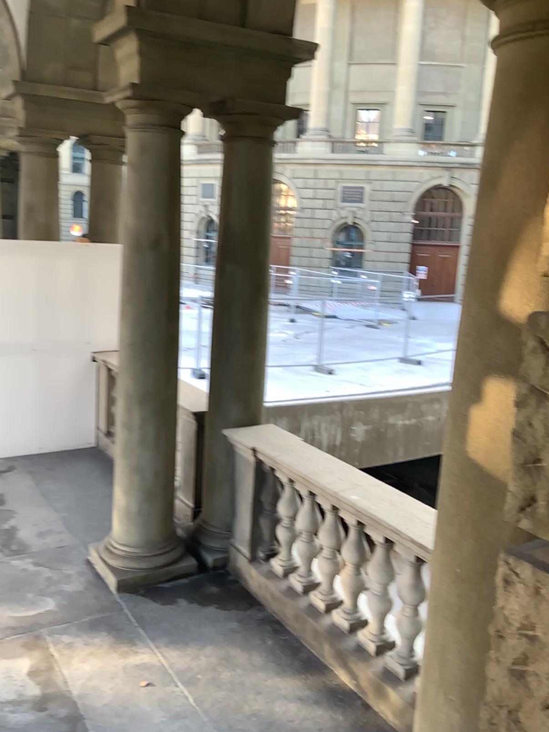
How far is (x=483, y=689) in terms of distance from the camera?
5.69 feet

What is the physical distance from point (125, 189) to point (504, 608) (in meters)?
3.54

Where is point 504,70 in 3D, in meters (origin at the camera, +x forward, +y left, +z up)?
(1.94, -0.62, 0.80)

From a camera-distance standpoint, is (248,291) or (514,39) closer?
(514,39)

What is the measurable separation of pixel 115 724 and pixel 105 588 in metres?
1.23

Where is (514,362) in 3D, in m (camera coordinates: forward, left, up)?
(1.88, -0.62, 0.01)

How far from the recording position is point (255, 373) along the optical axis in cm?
498

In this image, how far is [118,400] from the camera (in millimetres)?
4662

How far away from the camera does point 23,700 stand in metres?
3.57

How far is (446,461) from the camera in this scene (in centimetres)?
218

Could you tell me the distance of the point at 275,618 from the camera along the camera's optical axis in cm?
440

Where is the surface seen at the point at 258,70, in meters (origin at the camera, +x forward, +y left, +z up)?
(4.51, 0.10, 1.86)

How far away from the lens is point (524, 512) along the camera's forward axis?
59.7 inches

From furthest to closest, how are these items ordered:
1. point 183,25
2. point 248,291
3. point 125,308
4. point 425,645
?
point 248,291, point 125,308, point 183,25, point 425,645

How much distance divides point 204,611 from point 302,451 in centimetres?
115

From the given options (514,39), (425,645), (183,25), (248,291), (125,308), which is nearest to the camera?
(514,39)

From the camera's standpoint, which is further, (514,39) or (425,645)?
(425,645)

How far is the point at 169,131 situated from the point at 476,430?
306cm

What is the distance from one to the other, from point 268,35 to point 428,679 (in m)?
3.77

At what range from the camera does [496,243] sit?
1.99 meters

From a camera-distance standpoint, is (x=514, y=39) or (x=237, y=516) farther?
(x=237, y=516)

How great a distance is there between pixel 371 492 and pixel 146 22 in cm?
293

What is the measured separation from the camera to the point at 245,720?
3.55 metres
